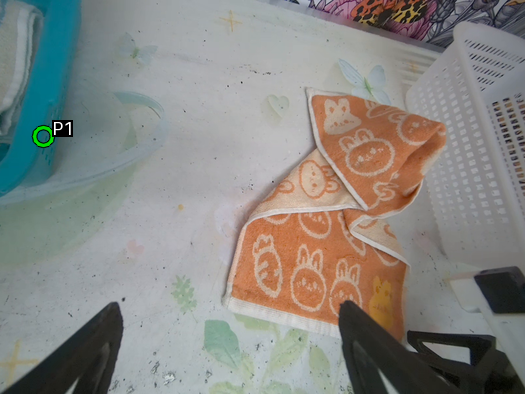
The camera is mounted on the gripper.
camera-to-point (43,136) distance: 13.1 centimeters
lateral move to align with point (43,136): left: 10.9 centimeters
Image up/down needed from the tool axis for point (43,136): up
